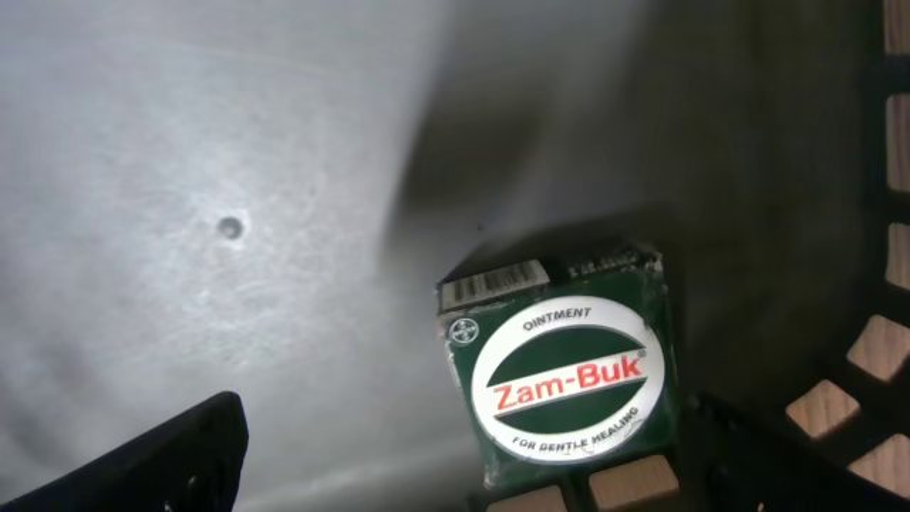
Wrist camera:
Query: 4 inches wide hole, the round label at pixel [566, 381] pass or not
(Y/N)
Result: Y
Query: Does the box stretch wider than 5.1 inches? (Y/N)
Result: N
